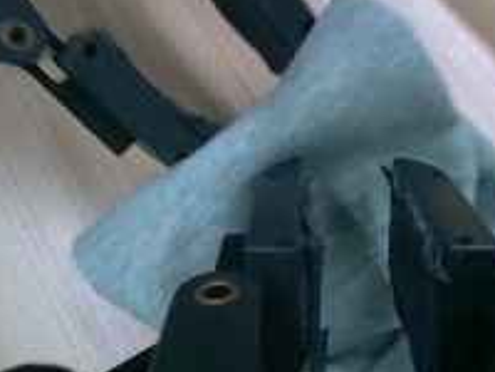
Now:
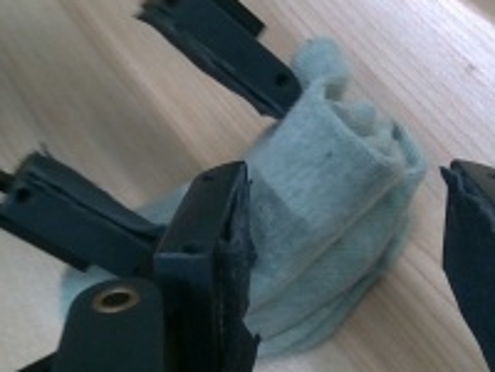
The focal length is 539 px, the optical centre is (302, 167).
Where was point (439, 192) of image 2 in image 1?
hidden
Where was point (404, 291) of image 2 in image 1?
out of view
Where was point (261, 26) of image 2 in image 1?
moved
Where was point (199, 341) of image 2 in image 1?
on the gripper
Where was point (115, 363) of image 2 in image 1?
on the gripper
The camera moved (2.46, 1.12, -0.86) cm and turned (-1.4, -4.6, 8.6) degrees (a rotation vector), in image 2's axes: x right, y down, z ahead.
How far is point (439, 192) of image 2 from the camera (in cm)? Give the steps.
Match in image 1: hidden, so can't triangulate
Estimated depth ≈ 14.0 cm
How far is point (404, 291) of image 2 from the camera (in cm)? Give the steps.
Match in image 1: out of view, so can't triangulate
Estimated depth ≈ 13.5 cm
